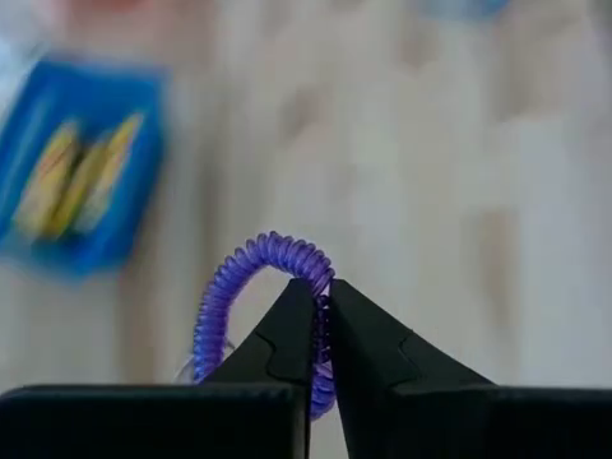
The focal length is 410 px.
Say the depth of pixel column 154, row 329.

30.3 cm

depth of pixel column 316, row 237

31.4 cm

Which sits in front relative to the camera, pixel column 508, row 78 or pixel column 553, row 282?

pixel column 553, row 282

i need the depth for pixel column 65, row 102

31.6 cm

